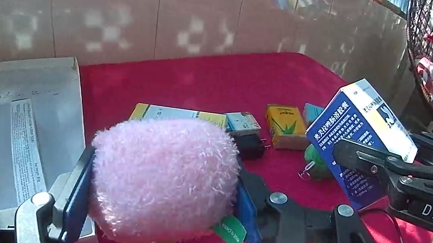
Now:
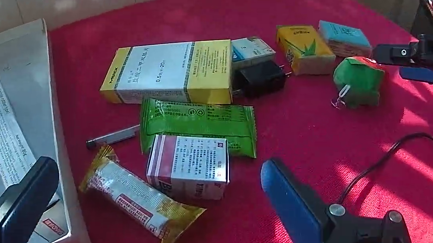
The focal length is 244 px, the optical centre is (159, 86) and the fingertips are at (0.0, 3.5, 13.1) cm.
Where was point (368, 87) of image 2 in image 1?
[330, 164]
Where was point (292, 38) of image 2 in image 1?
[277, 117]
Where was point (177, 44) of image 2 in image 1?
[186, 111]
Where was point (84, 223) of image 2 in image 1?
[95, 230]
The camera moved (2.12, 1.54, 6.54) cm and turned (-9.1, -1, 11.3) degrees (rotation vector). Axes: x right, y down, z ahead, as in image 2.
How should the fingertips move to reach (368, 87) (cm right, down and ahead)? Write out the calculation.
Match in image 1: (330, 164)
Lens distortion: too large to triangulate
Estimated depth ≈ 17.2 cm
Right of the camera ≈ 20.4 cm
Down from the camera ≈ 0.1 cm
From the fingertips = (right, down, depth) - fingertips = (20.4, 0.1, 17.2) - (0.0, 3.5, 13.1) = (20.4, -3.4, 4.1) cm
Would closing now pinch that exact spot? no
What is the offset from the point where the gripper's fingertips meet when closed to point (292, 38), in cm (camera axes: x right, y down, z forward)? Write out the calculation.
Match in image 1: (277, 117)
Lens distortion: too large to triangulate
Estimated depth ≈ 24.8 cm
Right of the camera ≈ 15.4 cm
Down from the camera ≈ -5.6 cm
From the fingertips = (right, down, depth) - fingertips = (15.4, -5.6, 24.8) - (0.0, 3.5, 13.1) = (15.4, -9.1, 11.7) cm
Would closing now pinch that exact spot? no
